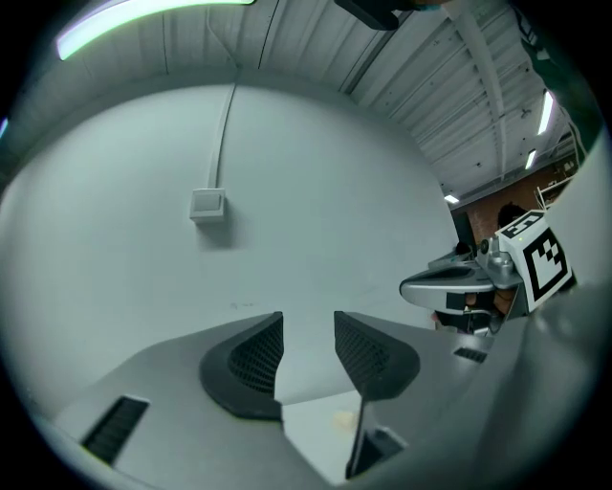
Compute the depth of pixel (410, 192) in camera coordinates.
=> 30.9 inches.
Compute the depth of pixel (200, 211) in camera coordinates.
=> 11.9 inches.
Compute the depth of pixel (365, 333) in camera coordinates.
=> 2.7 inches.
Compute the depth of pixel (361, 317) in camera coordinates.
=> 3.8 inches.
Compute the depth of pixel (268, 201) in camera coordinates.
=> 16.5 inches.
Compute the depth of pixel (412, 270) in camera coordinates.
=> 23.8 inches.
